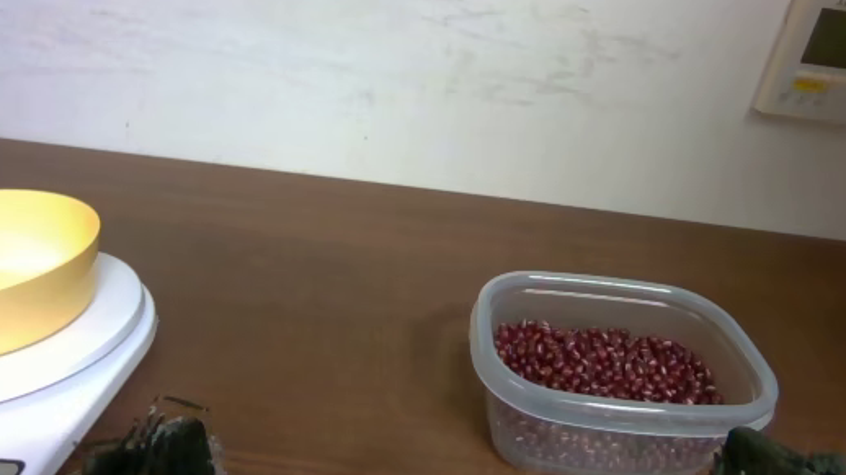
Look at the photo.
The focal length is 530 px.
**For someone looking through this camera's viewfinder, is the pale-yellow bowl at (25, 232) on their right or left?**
left

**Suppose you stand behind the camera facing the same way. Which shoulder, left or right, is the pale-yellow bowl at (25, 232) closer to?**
left

